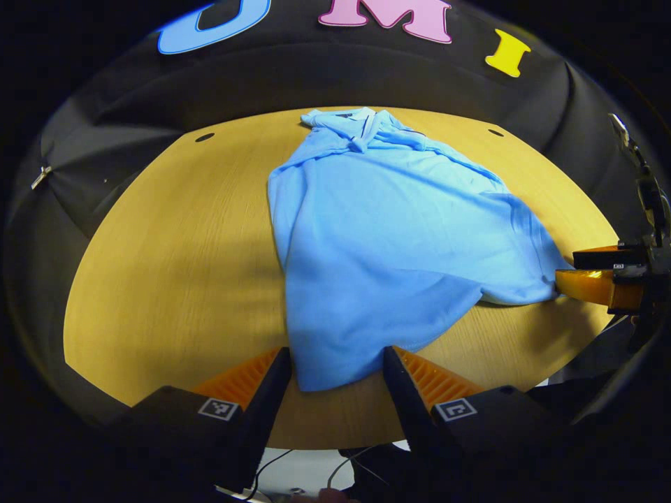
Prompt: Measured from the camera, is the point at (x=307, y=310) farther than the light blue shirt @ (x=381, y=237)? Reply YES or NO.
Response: NO

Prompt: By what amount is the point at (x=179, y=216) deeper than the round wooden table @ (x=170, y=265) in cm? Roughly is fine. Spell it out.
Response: five centimetres

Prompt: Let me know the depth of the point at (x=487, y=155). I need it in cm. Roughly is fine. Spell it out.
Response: thirty-four centimetres

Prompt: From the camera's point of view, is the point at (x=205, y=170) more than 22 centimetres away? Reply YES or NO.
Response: YES

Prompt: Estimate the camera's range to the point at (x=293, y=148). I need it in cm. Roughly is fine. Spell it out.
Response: thirty-four centimetres

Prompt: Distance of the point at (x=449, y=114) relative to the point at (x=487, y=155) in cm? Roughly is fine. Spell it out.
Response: thirty-six centimetres

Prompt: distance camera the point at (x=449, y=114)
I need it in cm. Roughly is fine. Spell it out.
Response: fifty-four centimetres

